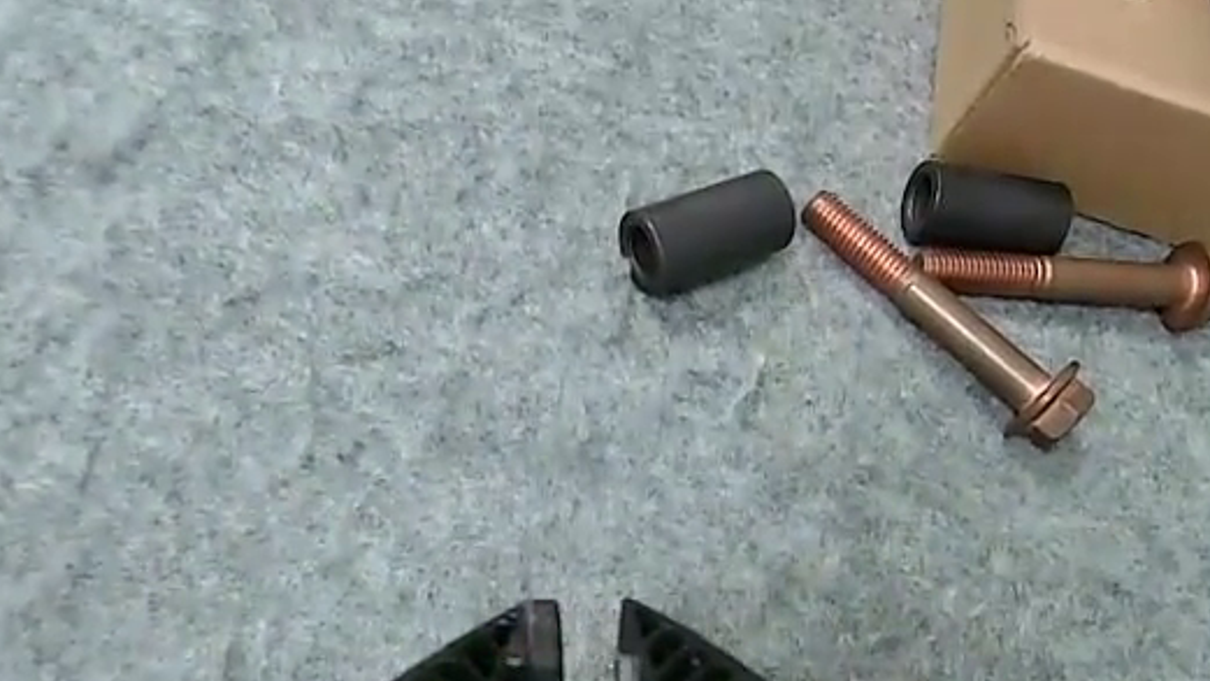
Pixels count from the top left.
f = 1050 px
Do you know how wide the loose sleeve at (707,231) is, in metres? Approximately 0.020 metres
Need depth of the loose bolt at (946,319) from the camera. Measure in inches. Approximately 8.9 inches
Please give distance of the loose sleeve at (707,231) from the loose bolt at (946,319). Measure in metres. Approximately 0.055 metres
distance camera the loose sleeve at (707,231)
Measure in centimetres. Approximately 22.4 centimetres
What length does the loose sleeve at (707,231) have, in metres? Approximately 0.039 metres
